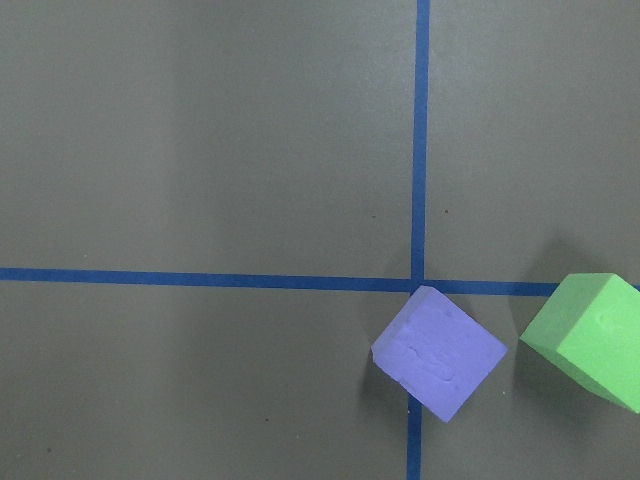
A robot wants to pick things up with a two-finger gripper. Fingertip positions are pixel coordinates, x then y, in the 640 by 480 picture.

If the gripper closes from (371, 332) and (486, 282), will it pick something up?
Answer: No

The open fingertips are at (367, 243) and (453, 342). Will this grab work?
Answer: No

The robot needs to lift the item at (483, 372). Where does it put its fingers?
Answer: [[390, 294], [480, 393]]

